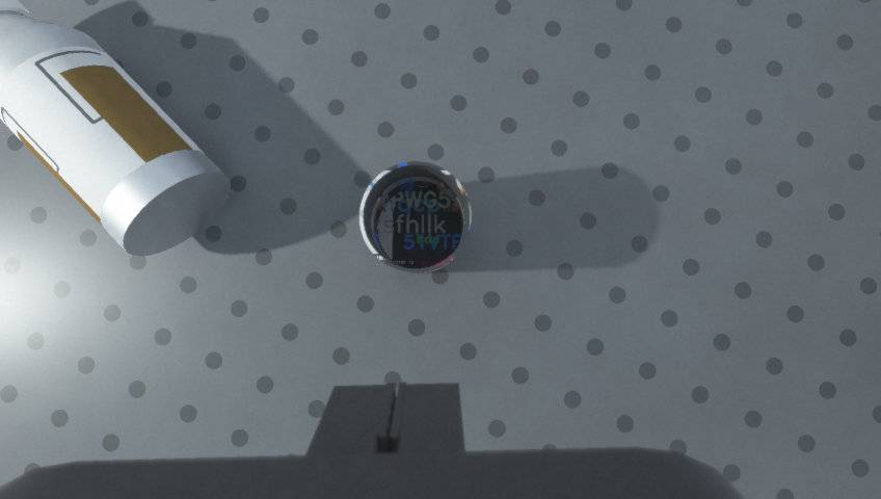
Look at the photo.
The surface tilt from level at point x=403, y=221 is 0°.
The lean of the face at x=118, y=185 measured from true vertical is 86°.
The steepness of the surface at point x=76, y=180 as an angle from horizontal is 34°.
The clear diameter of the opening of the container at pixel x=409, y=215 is 4.5 centimetres.
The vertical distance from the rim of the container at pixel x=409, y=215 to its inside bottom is 4.6 centimetres.
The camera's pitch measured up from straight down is 4°.
